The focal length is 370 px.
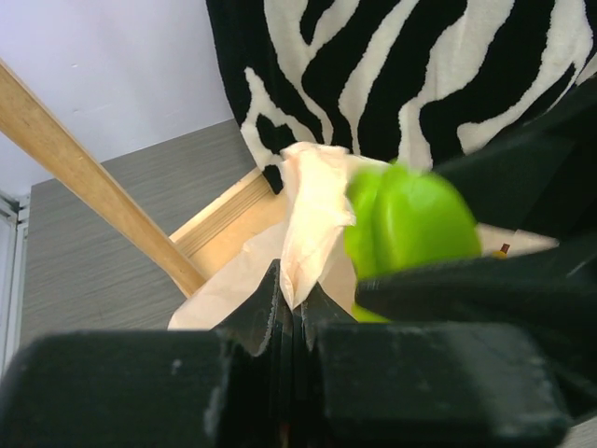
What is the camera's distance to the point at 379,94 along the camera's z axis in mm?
384

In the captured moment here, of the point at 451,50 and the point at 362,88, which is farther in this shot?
the point at 362,88

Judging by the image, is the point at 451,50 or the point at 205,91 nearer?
the point at 451,50

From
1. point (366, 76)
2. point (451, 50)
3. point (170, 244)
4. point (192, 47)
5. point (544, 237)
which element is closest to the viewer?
point (544, 237)

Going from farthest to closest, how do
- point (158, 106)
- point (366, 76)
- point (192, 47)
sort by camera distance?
point (158, 106), point (192, 47), point (366, 76)

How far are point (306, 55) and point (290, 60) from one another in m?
0.018

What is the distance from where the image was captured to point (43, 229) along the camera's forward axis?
0.577 meters

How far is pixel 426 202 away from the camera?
137 mm

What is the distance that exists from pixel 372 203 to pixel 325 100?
0.316 metres

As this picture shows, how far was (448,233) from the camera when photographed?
13.9 cm

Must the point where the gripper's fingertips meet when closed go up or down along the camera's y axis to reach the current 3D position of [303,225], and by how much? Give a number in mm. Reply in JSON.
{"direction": "up", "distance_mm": 18}

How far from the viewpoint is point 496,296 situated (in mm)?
104

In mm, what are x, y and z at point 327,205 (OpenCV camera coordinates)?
(11, -7, 135)

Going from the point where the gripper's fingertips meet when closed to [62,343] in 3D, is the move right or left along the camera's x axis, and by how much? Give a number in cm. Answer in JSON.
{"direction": "left", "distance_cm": 1.9}

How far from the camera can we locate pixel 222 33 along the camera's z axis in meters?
0.334

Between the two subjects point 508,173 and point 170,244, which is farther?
point 170,244

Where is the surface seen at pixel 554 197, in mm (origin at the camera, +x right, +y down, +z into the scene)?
(109, -12, 155)

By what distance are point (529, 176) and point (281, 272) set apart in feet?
0.367

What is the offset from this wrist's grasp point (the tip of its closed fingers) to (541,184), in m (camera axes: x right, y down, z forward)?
(0.105, -0.036, 0.003)

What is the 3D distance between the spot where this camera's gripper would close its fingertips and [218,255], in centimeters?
37.6

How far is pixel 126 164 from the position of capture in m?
0.621

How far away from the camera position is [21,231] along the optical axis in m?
0.601

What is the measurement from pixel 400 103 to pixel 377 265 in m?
0.304

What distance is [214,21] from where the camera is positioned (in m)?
0.331

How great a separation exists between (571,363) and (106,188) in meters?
0.200

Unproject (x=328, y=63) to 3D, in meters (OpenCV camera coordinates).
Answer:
(0.030, -0.168, 0.376)

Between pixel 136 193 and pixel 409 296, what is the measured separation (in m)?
0.555
